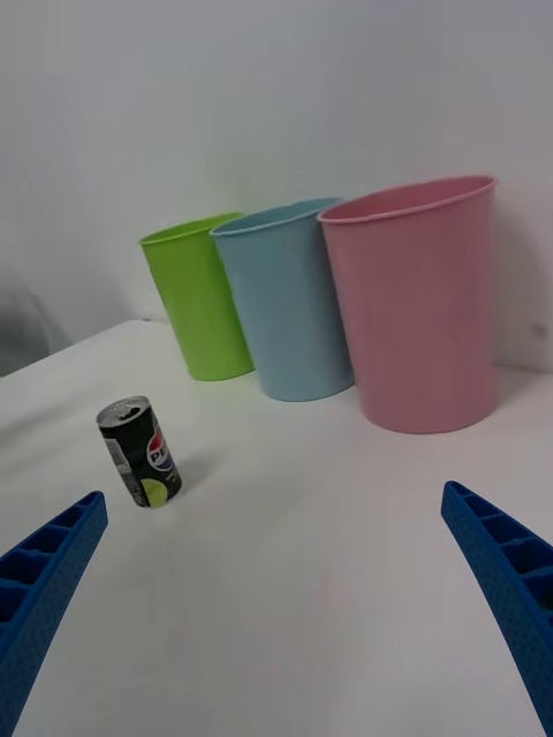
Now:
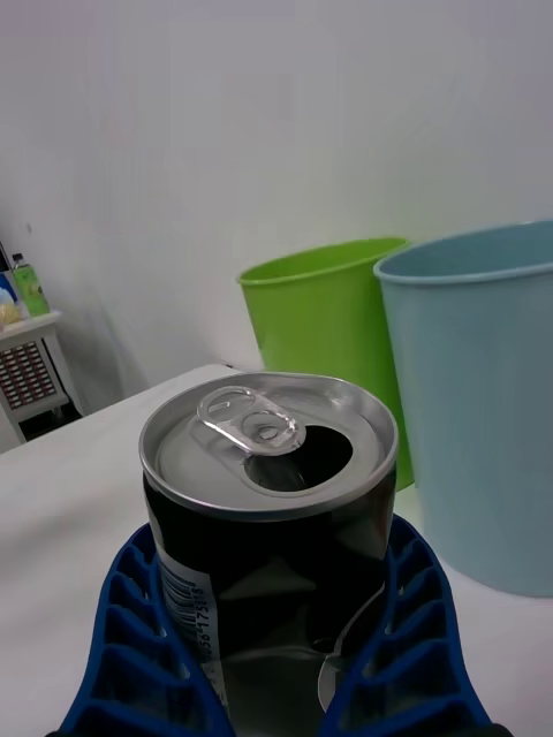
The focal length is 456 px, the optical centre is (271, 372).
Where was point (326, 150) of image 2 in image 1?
[195, 154]
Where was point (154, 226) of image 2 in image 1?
[74, 207]
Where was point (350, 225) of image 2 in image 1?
[215, 205]
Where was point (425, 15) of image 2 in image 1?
[238, 80]
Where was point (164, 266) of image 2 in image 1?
[85, 241]
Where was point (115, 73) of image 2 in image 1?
[31, 81]
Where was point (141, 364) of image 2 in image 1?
[70, 329]
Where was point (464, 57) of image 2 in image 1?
[261, 106]
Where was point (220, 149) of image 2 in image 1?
[123, 149]
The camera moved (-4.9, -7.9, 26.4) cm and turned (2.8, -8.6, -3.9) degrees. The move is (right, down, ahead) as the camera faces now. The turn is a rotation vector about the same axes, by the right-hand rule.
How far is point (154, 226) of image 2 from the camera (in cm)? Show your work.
Match in image 1: (74, 207)
Lens distortion: small
With the camera's turn undone = (74, 207) rotated by (-2.8, 8.6, 3.9) degrees = (163, 229)
Disparity in x = 163 − 154 = 9 px, too small to triangulate
Depth by eye ≈ 88.2 cm
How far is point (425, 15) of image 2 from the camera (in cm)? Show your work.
Match in image 1: (238, 80)
Lens distortion: too large to triangulate
Depth by eye ≈ 35.5 cm
